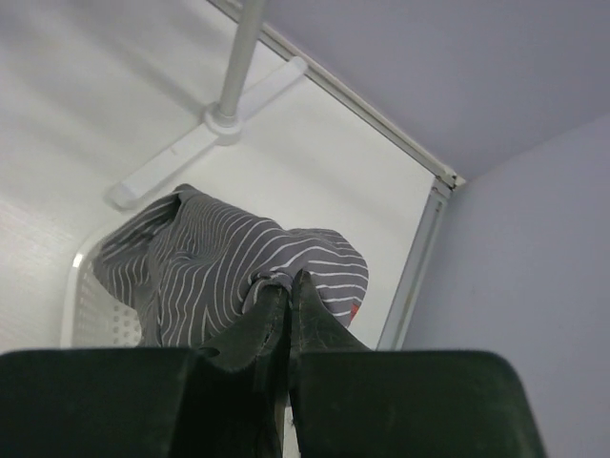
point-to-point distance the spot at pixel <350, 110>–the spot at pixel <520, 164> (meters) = 0.311
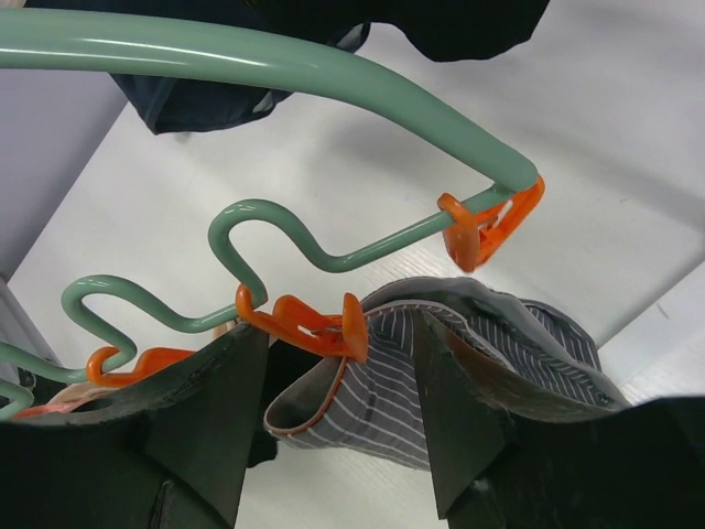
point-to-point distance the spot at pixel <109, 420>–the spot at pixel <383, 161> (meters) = 0.421
